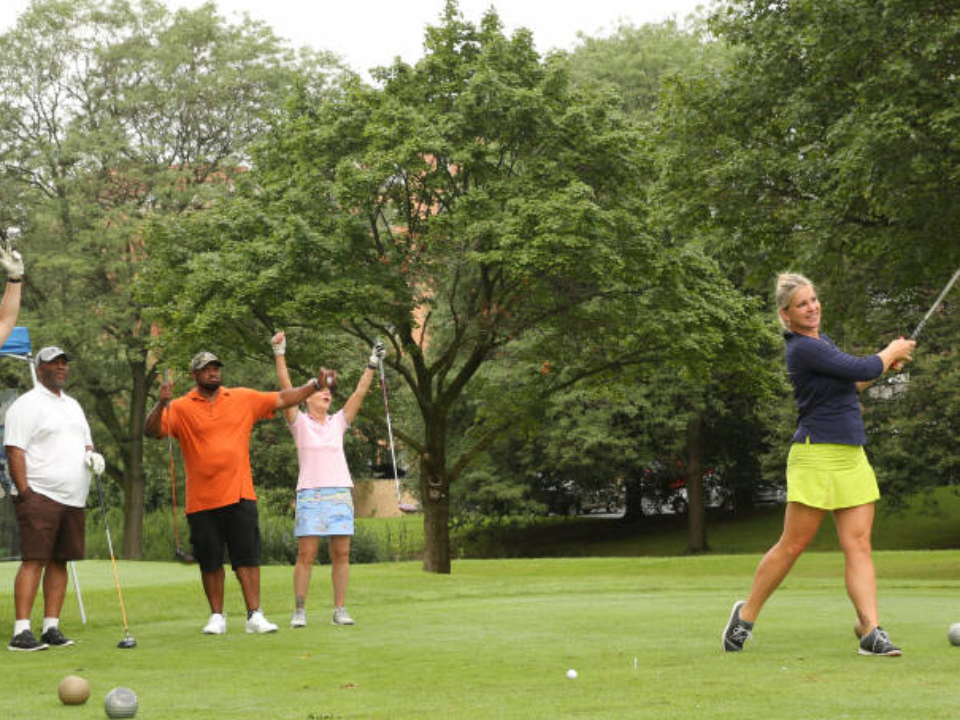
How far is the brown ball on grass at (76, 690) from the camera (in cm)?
641.8
